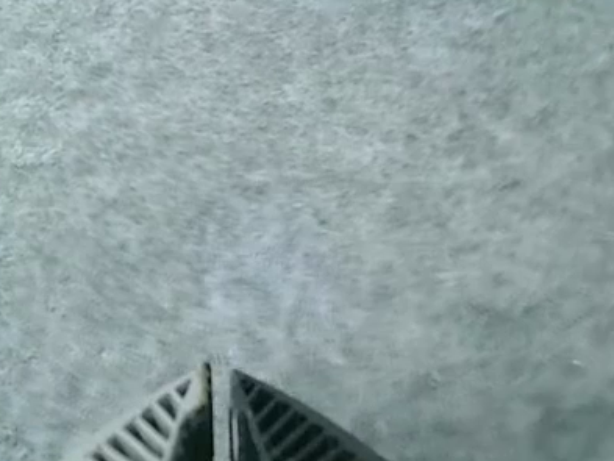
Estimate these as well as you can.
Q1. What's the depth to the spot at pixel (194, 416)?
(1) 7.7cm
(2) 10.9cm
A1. 2

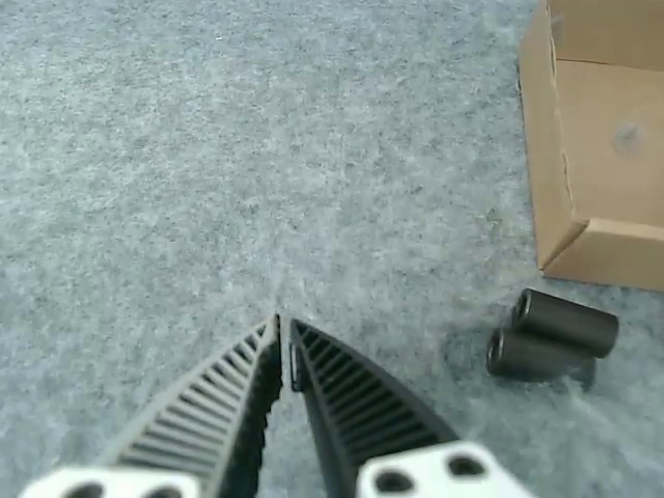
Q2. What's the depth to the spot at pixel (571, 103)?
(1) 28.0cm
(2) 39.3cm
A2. 1

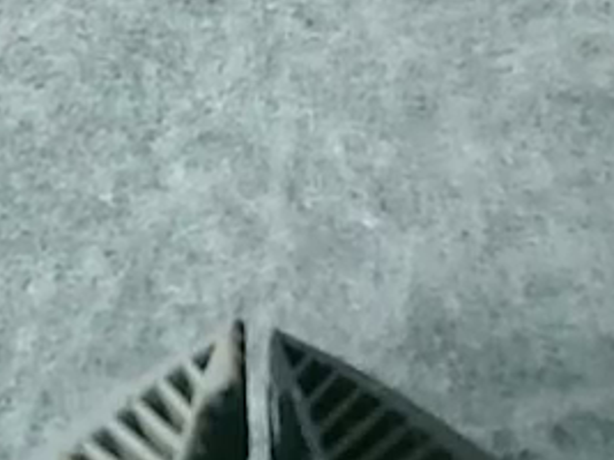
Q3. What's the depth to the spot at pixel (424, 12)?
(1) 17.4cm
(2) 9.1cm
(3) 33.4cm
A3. 1

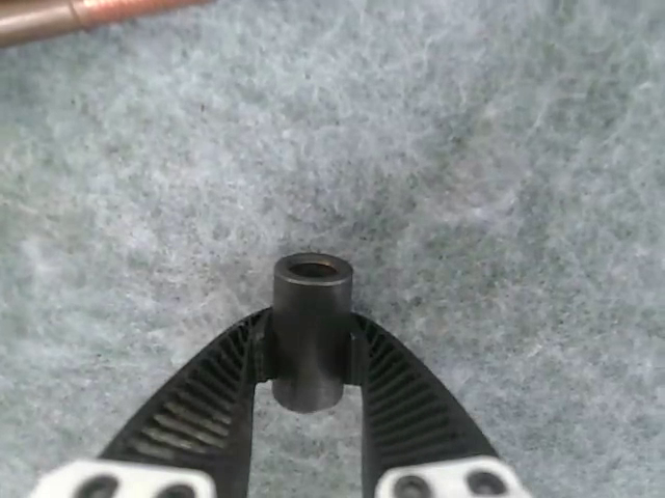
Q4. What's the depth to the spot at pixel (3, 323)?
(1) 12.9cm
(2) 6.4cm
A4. 1

